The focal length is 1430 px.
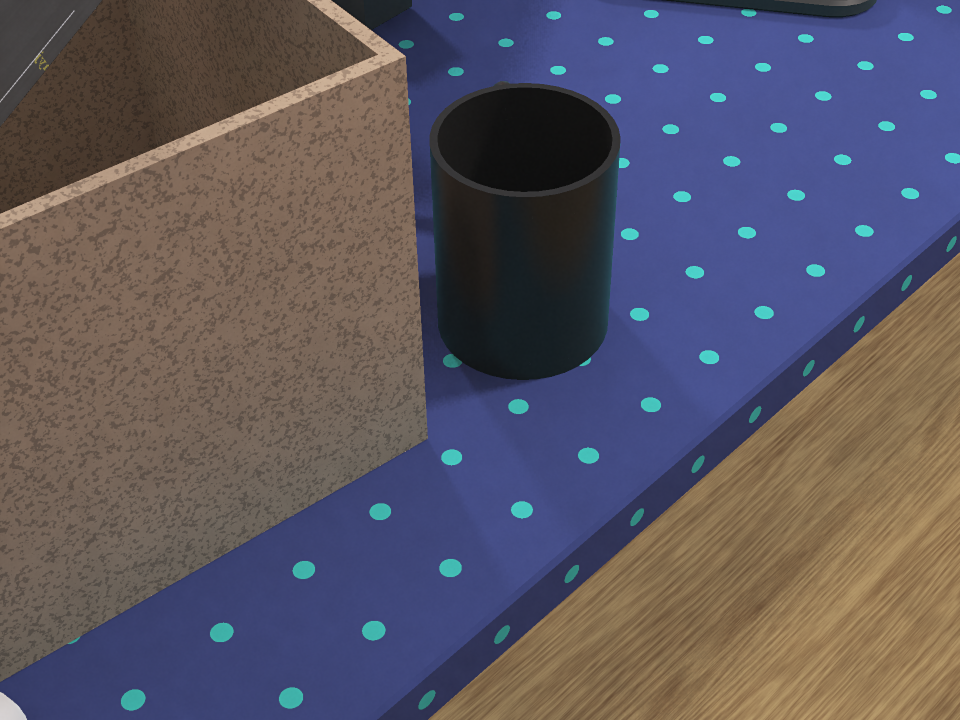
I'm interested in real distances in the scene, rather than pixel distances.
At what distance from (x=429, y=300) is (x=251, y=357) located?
6.07 inches

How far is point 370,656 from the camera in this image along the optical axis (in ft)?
1.571

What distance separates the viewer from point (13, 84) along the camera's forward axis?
43.4cm

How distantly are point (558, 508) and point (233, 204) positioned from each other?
17.6cm

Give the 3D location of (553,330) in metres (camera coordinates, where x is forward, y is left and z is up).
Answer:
(0.552, -0.028, 0.011)

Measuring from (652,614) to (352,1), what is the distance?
81.0 centimetres

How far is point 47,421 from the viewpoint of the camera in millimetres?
421

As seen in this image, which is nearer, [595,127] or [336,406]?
[336,406]

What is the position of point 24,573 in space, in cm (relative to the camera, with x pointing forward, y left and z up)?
(45.1, 14.3, -6.7)

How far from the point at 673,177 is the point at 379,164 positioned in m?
0.246

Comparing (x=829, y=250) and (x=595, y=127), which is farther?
(x=829, y=250)

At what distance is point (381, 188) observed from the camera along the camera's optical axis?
1.486 ft

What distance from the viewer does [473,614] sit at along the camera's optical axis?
490 mm

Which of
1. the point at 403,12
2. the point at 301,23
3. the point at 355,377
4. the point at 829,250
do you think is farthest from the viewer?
the point at 403,12

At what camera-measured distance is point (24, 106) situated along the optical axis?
58.2 centimetres

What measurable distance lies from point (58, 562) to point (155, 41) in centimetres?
22.7

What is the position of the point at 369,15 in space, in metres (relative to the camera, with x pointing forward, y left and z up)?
(0.743, 0.057, 0.178)

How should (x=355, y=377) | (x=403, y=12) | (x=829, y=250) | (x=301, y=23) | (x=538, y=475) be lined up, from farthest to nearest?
1. (x=403, y=12)
2. (x=829, y=250)
3. (x=538, y=475)
4. (x=355, y=377)
5. (x=301, y=23)

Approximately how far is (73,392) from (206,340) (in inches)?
1.73

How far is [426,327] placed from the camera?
59.1 cm

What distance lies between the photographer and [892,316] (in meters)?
1.678

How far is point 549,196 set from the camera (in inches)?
19.89

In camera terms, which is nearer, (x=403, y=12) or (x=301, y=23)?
(x=301, y=23)
